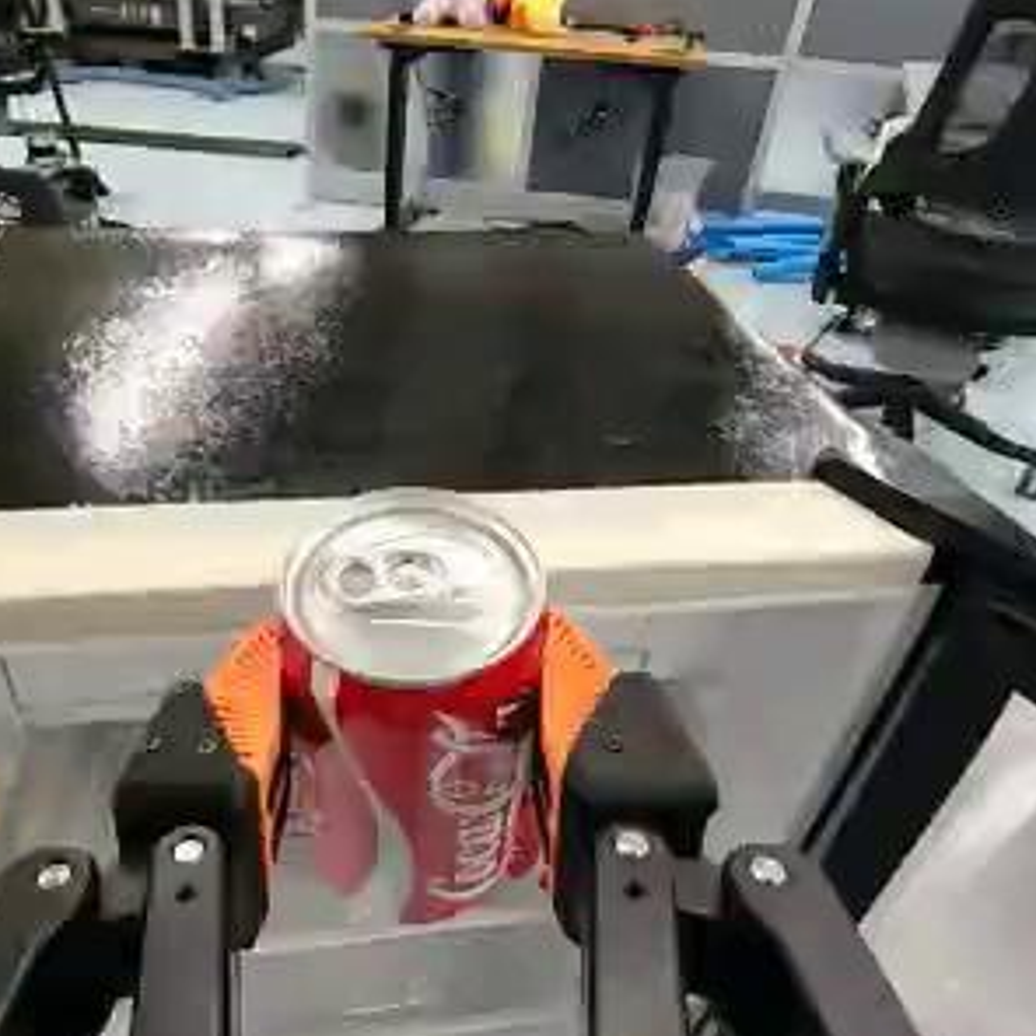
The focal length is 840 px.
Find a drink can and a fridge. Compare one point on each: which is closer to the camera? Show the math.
Drink can: at (425, 736), depth ≈ 16.7 cm
Fridge: at (306, 383), depth ≈ 40.9 cm
Comparison: 16.7 < 40.9
Closer to the camera: drink can
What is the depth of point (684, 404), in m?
0.412
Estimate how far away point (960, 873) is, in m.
0.305
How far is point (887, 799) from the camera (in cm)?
36.7
